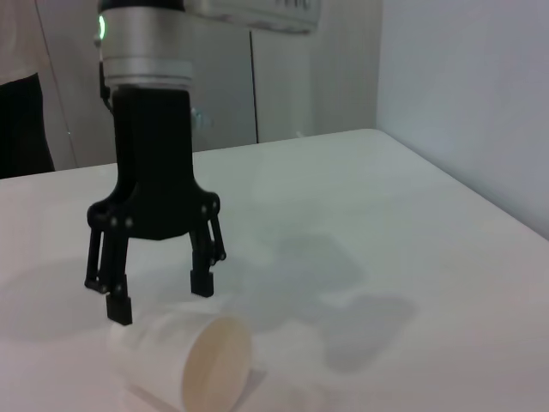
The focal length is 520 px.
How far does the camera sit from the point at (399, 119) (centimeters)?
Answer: Approximately 82 cm.
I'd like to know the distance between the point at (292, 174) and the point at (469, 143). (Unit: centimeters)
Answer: They're about 23 cm apart.
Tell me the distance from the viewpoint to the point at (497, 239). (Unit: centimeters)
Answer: About 57 cm.
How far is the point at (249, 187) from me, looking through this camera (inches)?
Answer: 27 in, roughly.
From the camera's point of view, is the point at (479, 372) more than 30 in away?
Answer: no
